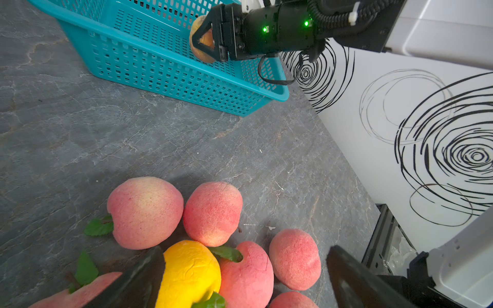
Q1. which one's closer to the fingertips, the orange peach located at column 146, row 201 or the turquoise basket located at column 127, row 36? Answer in JSON.
A1. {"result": "orange peach"}

Q2. In this wrist-camera image, is the orange peach located at column 146, row 201 closer to the camera than the big pink peach located at column 293, row 250 or farther from it? Answer in JSON.
A2. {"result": "closer"}

Q3. For the big pink peach located at column 293, row 250 to end up at the turquoise basket located at column 127, row 36, does it shift right or left? Answer in JSON.
A3. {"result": "left"}

